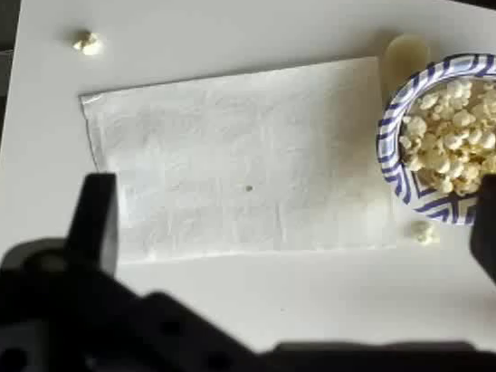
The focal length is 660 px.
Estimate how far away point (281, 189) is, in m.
0.63
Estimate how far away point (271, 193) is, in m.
0.63
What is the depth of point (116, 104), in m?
0.64
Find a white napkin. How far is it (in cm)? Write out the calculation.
Location: (239, 150)
Edges: (229, 76), (246, 251)
Size in pixels = √((246 − 229)² + (251 − 76)²) = 176 px
True size ≈ 17.7 cm
Distance = focal length × true size ÷ size in pixels = 660 × 17.7 ÷ 176 = 66.4 cm
